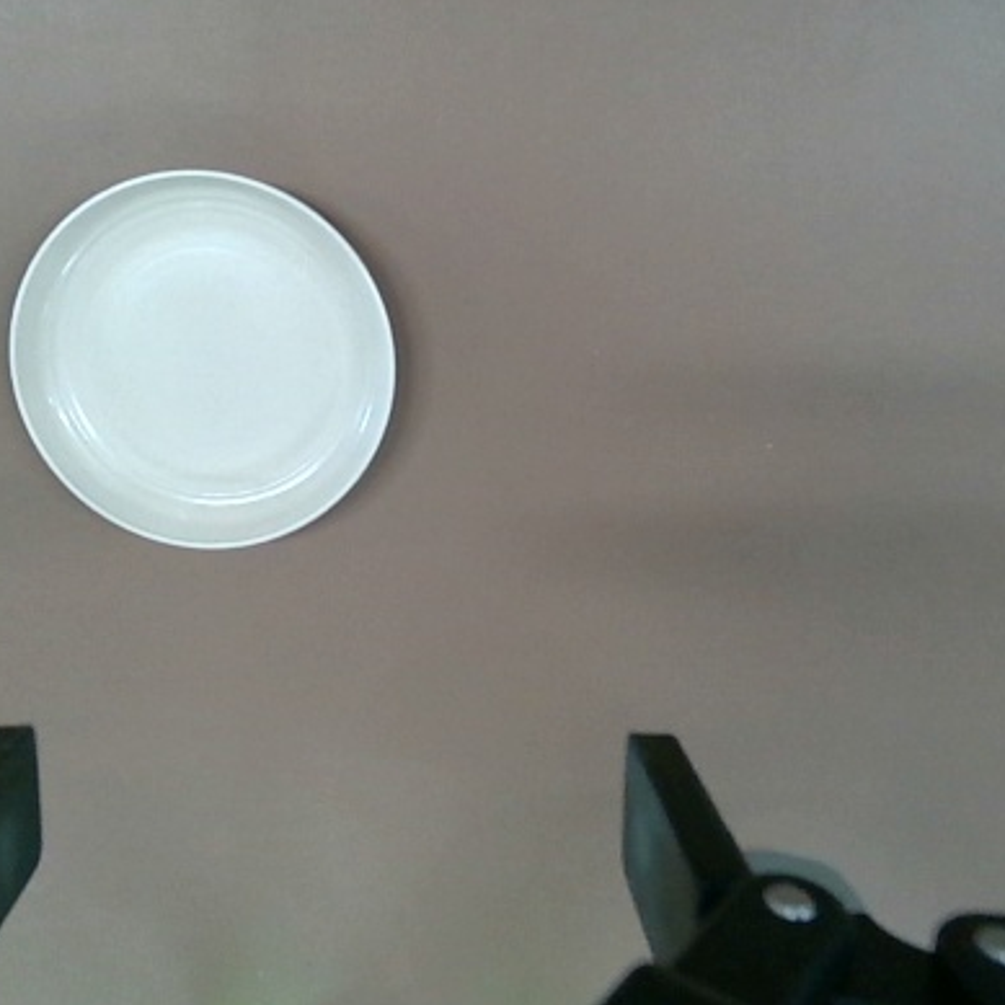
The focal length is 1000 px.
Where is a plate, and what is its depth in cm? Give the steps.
Pixel: (202, 342)
Endpoints: (11, 359), (393, 359)
Apparent span = 393 - 11 = 382 px
Physical span ≈ 19.8 cm
Distance from the camera = focal length · physical span / apparent span = 1000 · 19.8 / 382 = 51.8 cm
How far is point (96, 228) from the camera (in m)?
0.509
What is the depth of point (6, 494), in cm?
56.2
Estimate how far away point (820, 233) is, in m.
0.514
